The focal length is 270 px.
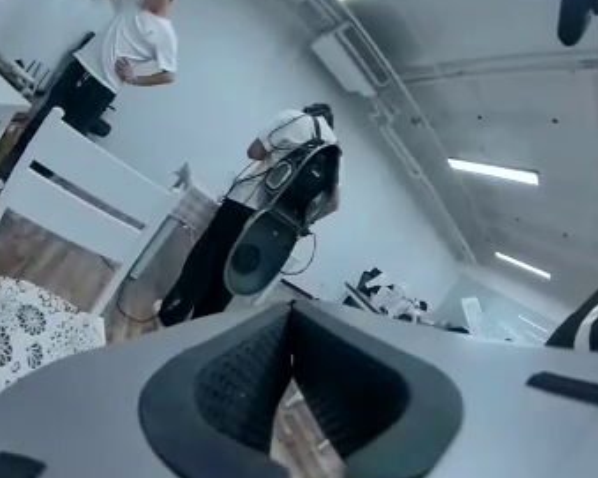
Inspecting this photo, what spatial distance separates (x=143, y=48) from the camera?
4.014ft

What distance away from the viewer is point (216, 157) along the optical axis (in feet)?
9.919

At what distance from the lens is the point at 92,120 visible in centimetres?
136.1

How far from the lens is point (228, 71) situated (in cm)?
272.7

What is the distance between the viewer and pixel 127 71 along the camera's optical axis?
4.128ft

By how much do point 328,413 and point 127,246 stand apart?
66.4cm

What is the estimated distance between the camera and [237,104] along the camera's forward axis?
2.914 metres

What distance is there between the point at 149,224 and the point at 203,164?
2632 millimetres

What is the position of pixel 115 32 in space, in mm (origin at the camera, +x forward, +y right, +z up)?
(1104, -1143, 1210)

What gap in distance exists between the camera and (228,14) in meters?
2.452

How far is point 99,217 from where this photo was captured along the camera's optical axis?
520 mm

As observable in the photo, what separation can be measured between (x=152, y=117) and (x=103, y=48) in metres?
1.580

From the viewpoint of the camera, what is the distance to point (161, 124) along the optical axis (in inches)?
104.54

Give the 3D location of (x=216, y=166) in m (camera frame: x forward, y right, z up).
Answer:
(3.049, -1.013, 0.858)

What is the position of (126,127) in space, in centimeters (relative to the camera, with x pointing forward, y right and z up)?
(249.9, -197.8, 118.8)

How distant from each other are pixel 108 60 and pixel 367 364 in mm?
1918
